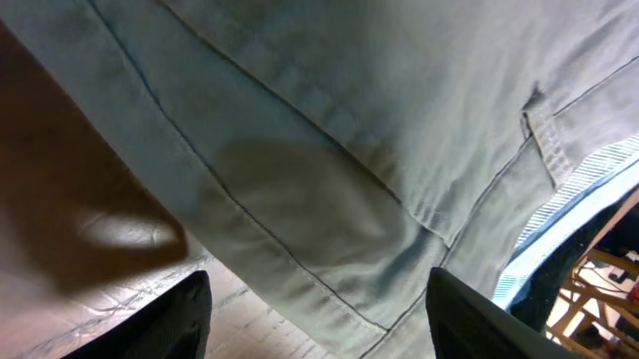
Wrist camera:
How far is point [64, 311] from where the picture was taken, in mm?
Roughly 94 millimeters.

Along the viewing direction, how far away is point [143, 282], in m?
Roughly 0.102 meters from the viewpoint.

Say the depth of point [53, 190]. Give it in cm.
Close to 8.3 centimeters.

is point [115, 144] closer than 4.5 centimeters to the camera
no

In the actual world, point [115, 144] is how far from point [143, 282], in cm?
Close to 4.5 centimeters.

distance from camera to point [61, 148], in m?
Maybe 0.081 meters.

